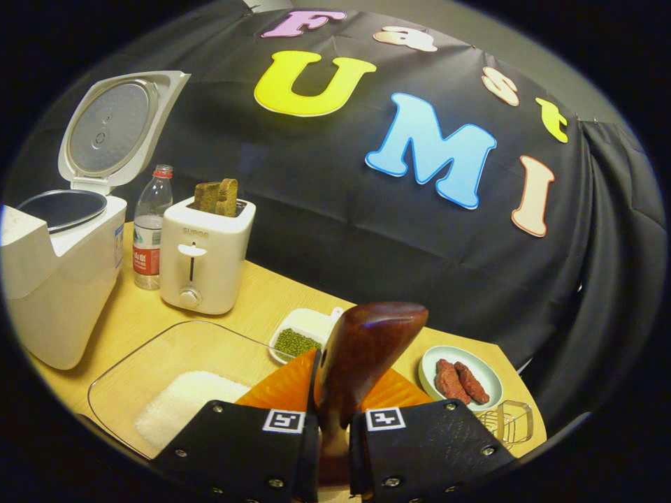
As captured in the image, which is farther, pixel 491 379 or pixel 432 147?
pixel 432 147

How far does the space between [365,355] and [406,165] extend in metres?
0.56

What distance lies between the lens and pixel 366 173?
516mm

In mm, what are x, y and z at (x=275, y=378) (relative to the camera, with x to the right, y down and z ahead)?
(-30, 73, 94)

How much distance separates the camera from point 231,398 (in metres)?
0.17

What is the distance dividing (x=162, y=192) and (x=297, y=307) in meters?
0.33

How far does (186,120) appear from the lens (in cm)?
45.9

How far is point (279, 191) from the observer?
527mm

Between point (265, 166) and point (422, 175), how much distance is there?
0.40 m

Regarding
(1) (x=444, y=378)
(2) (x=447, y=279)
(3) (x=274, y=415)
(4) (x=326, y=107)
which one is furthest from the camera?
(2) (x=447, y=279)

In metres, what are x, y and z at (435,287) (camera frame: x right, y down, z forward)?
(0.281, 0.113, 0.578)

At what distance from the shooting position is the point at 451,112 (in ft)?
1.53

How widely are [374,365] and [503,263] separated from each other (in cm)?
70.3

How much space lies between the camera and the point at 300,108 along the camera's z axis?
0.46 meters

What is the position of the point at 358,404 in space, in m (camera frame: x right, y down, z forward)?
(0.010, 0.070, 0.070)

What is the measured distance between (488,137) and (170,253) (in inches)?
32.54

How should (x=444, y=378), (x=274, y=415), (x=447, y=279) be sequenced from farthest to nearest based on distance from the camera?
(x=447, y=279)
(x=444, y=378)
(x=274, y=415)

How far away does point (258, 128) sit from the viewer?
0.48 metres

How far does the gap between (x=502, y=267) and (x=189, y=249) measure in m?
0.77

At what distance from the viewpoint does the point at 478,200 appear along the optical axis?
20.57 inches

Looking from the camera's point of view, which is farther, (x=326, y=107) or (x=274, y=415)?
(x=326, y=107)

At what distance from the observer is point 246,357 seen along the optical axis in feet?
0.80

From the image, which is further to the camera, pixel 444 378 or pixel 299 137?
pixel 299 137
